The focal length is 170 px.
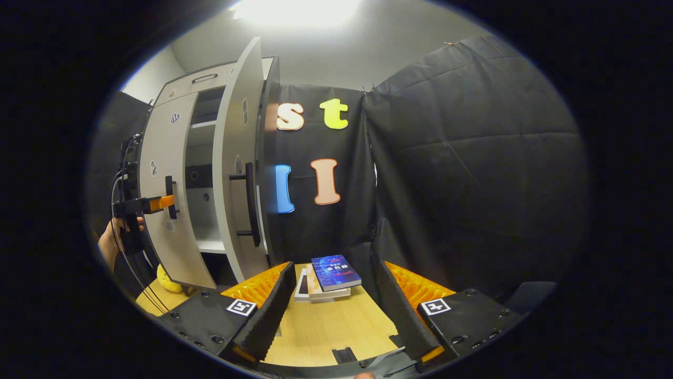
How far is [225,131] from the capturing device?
176 mm

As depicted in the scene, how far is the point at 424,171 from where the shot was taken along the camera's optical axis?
0.666 meters

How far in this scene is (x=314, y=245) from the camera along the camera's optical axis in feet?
3.590

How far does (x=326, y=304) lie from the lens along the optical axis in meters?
0.574

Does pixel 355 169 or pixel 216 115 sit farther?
pixel 355 169

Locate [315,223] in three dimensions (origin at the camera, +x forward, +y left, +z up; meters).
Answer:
(1.090, 0.147, -0.223)

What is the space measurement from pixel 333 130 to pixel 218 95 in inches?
30.97

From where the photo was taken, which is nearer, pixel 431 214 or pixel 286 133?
pixel 431 214

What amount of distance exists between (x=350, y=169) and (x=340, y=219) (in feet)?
1.286

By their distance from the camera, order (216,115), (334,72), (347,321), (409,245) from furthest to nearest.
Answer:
(334,72)
(409,245)
(216,115)
(347,321)

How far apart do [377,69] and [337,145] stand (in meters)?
0.981

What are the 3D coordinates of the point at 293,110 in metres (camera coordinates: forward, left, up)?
(0.997, 0.303, 0.638)

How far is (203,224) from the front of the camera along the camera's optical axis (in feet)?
2.083

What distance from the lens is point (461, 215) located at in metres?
0.506

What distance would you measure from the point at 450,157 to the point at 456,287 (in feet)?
2.112

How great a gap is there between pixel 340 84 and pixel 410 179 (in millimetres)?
1012

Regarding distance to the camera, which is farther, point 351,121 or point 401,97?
point 351,121

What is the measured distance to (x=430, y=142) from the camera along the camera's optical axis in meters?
0.594

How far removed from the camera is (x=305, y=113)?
1.023 meters

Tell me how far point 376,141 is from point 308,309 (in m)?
1.092

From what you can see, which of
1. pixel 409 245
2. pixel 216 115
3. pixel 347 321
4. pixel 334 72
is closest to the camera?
pixel 347 321

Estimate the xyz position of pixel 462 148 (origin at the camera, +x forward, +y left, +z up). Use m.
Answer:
(0.452, -0.434, 0.177)

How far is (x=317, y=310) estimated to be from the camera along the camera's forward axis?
53.3 centimetres
